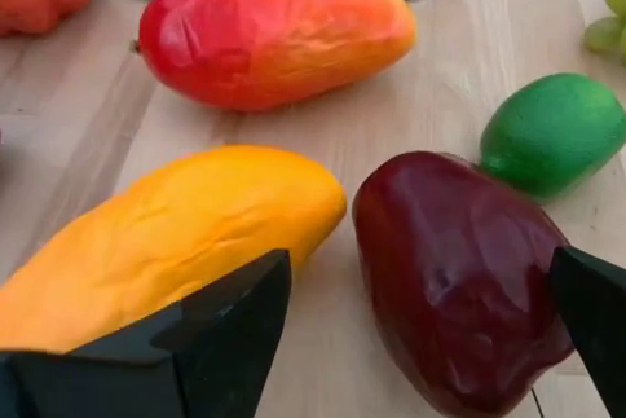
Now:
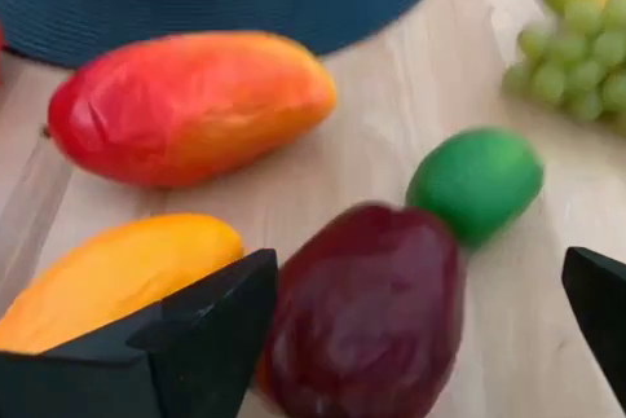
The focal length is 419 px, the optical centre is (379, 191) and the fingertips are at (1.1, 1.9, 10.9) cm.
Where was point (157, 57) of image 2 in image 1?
out of view
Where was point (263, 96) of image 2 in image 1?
[345, 24]
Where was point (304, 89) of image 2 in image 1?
[386, 22]
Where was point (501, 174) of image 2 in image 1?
[590, 116]
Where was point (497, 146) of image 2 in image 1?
[587, 89]
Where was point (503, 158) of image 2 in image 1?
[593, 101]
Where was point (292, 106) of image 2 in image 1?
[373, 39]
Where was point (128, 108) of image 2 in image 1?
[217, 24]
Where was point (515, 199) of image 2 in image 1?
[602, 145]
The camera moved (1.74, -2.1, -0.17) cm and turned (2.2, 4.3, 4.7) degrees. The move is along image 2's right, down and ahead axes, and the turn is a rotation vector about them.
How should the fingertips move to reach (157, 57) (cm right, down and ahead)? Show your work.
Same point in image 1: out of view, so can't triangulate
Depth ~ 16.9 cm
Right of the camera ~ -9.1 cm
Down from the camera ~ -5.5 cm
From the fingertips = (right, down, depth) - fingertips = (-9.1, -5.5, 16.9) - (1.1, 1.9, 10.9) = (-10.2, -7.4, 6.0) cm
Between the fingers? no
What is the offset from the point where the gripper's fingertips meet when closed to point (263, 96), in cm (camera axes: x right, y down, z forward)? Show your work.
Same point in image 1: (345, 24)
Lens distortion: small
With the camera's turn undone = (345, 24) rotated by (-2.2, -4.3, -4.7) degrees = (301, 45)
Parallax in y = 45 - 96 = -51 px
Pixels from centre = 45 - 191 = -146 px
Depth = (focal length * move down - pixels from centre * move ahead) / parallax = (419 * (-2.1) - (-146) * (-0.17)) / (-51) = (-879.9 - 24.82) / (-51) = -904.72 / (-51) = 17.7 cm
Right of the camera = (x - centre x) * depth / focal length = (263 - 379) * 17.7 / 419 = -4.9 cm
Down from the camera = (y - centre y) * depth / focal length = (96 - 191) * 17.7 / 419 = -4.0 cm
From the fingertips = (right, down, depth) - fingertips = (-4.9, -4.0, 17.7) - (1.1, 1.9, 10.9) = (-6.0, -5.9, 6.8) cm
Between the fingers? no
